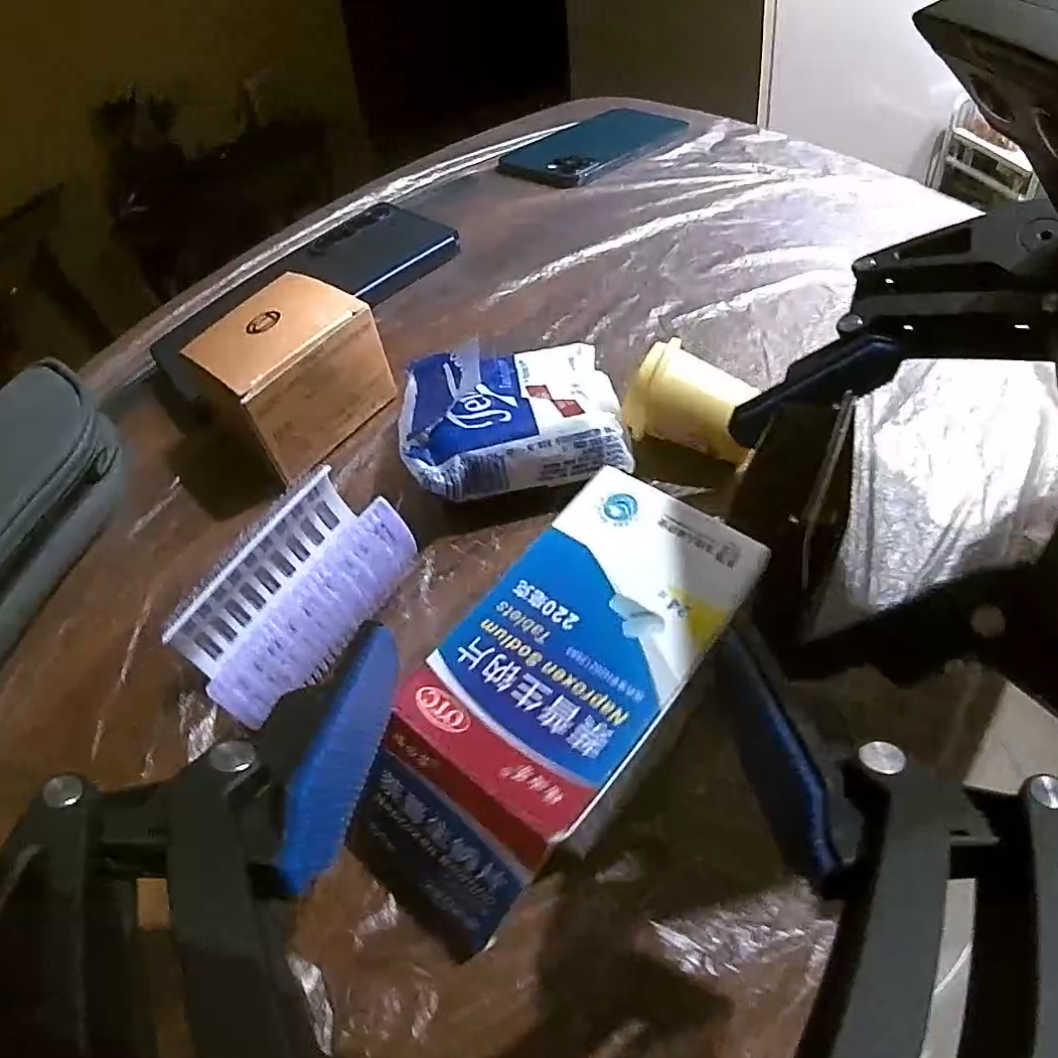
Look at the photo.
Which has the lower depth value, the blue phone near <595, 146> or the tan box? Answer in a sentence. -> Of the tan box and the blue phone near <595, 146>, the one nearer the lens is the tan box.
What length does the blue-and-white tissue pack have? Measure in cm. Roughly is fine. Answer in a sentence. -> The estimated length of the blue-and-white tissue pack is 6 centimetres.
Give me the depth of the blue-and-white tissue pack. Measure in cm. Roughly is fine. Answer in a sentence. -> The z-distance from the camera to the blue-and-white tissue pack is 17 centimetres.
